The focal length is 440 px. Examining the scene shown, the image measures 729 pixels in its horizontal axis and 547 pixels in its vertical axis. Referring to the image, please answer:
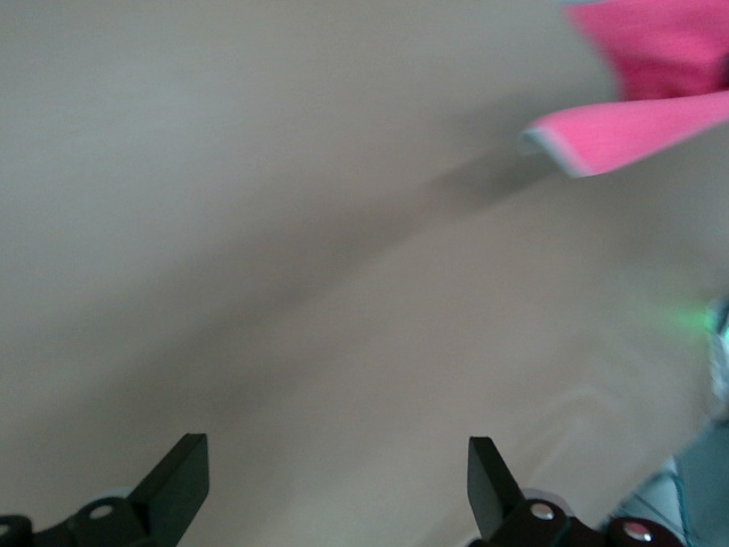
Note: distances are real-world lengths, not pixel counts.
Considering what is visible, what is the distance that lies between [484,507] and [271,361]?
12.68 inches

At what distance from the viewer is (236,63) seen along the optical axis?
35.2 centimetres

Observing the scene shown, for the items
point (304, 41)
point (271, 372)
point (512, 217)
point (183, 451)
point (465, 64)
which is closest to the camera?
point (183, 451)

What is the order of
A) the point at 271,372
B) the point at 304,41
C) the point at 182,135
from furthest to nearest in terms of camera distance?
the point at 271,372, the point at 304,41, the point at 182,135

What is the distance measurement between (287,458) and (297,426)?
1.35 inches

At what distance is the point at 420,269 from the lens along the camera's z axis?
1.592ft

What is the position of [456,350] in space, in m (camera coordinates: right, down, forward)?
(0.105, 0.086, 0.527)

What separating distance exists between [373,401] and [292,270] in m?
0.174

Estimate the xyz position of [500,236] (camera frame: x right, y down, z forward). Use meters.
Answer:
(0.161, -0.051, 0.536)

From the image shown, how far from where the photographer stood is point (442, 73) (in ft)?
1.519

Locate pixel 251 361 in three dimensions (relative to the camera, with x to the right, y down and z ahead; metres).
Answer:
(-0.110, 0.078, 0.414)

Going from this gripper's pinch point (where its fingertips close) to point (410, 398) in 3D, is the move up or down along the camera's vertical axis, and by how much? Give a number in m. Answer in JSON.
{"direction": "down", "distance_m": 0.075}

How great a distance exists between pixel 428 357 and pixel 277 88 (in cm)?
32.1

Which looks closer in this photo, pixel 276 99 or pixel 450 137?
pixel 276 99

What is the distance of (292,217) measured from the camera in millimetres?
402

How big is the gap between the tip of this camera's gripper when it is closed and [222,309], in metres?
0.261

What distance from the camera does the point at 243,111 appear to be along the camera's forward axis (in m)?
0.361

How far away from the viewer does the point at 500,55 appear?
0.499 m

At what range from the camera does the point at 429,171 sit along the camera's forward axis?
1.543 ft

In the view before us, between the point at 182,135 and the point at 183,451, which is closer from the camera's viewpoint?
the point at 183,451

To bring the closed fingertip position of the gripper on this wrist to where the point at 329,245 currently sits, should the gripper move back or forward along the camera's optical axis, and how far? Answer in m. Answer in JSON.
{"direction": "forward", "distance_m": 0.264}

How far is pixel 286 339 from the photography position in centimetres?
42.7

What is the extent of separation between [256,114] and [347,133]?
0.088m

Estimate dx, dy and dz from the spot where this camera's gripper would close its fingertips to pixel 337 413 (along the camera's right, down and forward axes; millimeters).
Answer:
(-22, 79, 299)

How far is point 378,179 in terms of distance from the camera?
0.441 m

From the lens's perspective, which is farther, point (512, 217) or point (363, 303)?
point (512, 217)

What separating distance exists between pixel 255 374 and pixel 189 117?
23.1cm
